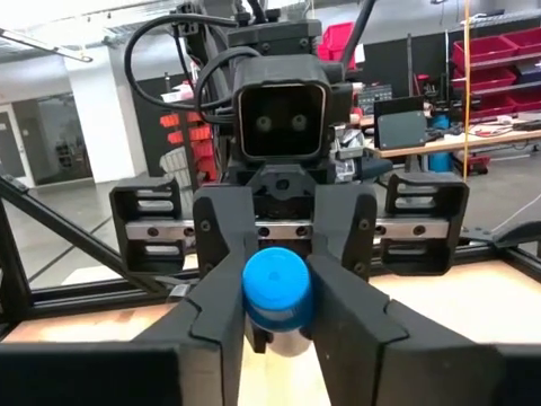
Q: distance camera the lighter blue cap at (277, 287)
A rough figure will do.
A: 0.1 m
Q: Camera-to-pixel (426, 52) range?
a: 1.1 m b: 4.4 m c: 0.6 m d: 2.2 m
A: b
Q: Work out whether pixel (173, 155) or pixel (458, 89) is the more distant one.
a: pixel (173, 155) b: pixel (458, 89)
A: b
Q: Pixel (173, 155) is how far from the lighter blue cap at (277, 287)?
a: 2.5 m b: 3.8 m
A: a
Q: depth from camera for pixel (20, 132)
a: 4.6 m b: 8.8 m
A: a
Q: Is the separation between pixel (477, 43) and the camera under 5 m?
a: Yes b: No
A: a
Q: What's the straight distance from pixel (458, 89) over to pixel (426, 52)?
a: 0.8 m b: 0.4 m
A: a
